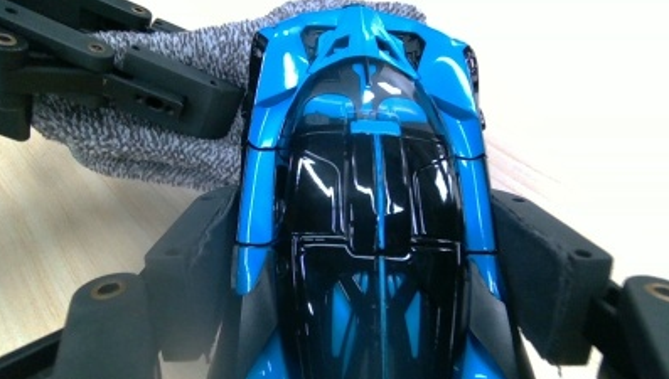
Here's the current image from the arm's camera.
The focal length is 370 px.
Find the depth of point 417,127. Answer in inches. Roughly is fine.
3 inches
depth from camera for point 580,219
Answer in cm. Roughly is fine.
18 centimeters
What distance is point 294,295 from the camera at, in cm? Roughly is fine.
7 centimeters
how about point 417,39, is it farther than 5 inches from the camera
no
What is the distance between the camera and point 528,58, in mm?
238 millimeters
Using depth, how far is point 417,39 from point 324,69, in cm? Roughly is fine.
3 centimeters
